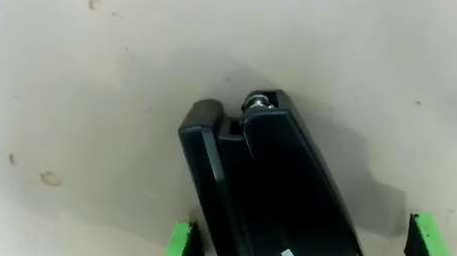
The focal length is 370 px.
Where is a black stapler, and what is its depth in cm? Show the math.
Pixel: (272, 202)
Edge pixels: (216, 248), (343, 202)
Span in pixels = √((343 − 216)² + (248 − 202)²) = 135 px
True span ≈ 4.5 cm
Distance = focal length × true span / span in pixels = 370 × 4.5 / 135 = 12.3 cm
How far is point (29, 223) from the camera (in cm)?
14.8
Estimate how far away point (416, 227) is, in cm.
12.6
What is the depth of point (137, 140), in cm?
13.5
